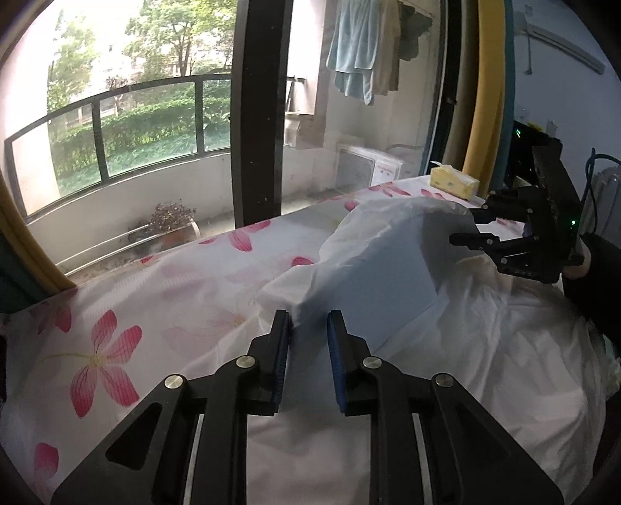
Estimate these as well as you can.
> the floral sheet near x=117, y=330 vs the yellow tissue box near x=452, y=181, which is further away
[1] the yellow tissue box
[2] the floral sheet
[1]
> the depth at the white garment near x=388, y=272?
[1] 36 mm
[2] 77 mm
[3] 342 mm
[4] 162 mm
[4]
> Which is at less depth: pixel x=491, y=383 or pixel x=257, y=77?
[1] pixel x=257, y=77
[2] pixel x=491, y=383
[2]
> Verify: pixel x=364, y=172 has smaller depth from the camera than pixel x=127, y=298.
[1] Yes
[2] No
[2]
> How far away does pixel x=183, y=123 sit from the point where this was shot?
[1] 709 mm
[2] 1304 mm
[2]
> What's the camera's distance to pixel x=467, y=282?
[1] 357 mm
[2] 550 mm
[3] 231 mm
[3]
